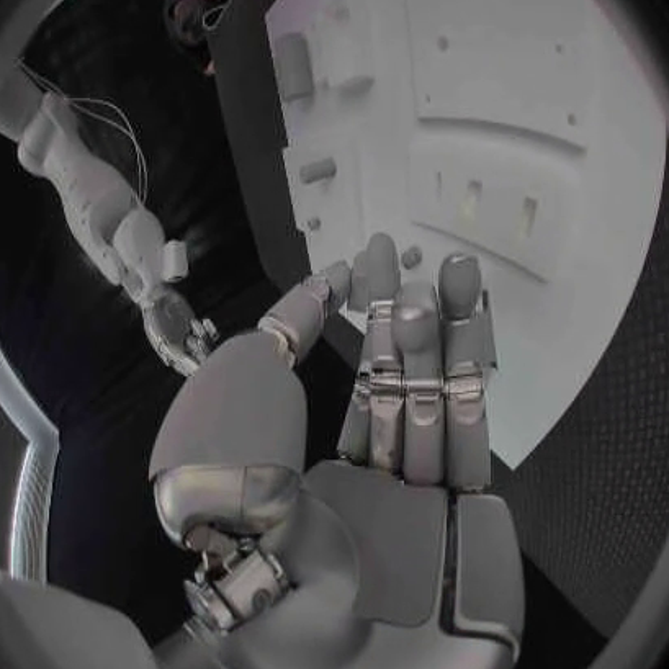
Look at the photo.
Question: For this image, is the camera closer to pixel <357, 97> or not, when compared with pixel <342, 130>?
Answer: Yes

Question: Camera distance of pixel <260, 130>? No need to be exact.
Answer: About 0.32 m

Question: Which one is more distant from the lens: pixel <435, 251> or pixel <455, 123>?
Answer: Pixel <435, 251>

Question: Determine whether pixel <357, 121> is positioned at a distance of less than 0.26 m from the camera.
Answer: Yes

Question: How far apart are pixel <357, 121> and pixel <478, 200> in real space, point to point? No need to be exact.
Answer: About 0.12 m

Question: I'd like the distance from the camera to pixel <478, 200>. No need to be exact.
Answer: About 0.12 m

